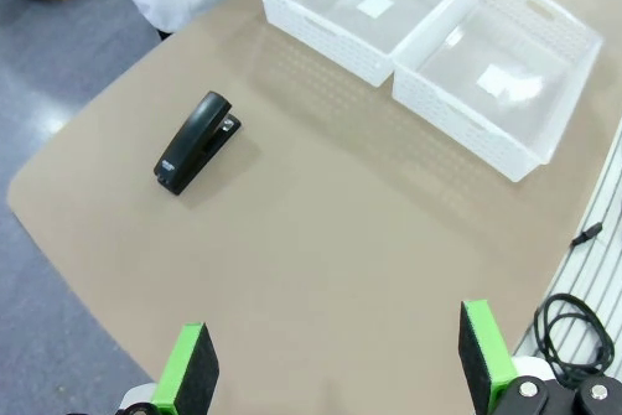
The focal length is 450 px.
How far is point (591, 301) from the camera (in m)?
0.580
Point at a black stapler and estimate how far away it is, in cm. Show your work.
Pixel: (210, 124)
Opposite edges: (160, 181), (229, 103)
Apparent size = sqrt((229 - 160)^2 + (181 - 103)^2) = 104 px
Real size ≈ 11.6 cm
Depth = focal length * real size / apparent size = 450 * 11.6 / 104 = 50.2 cm
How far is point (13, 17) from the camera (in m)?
1.955
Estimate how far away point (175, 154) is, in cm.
47.8
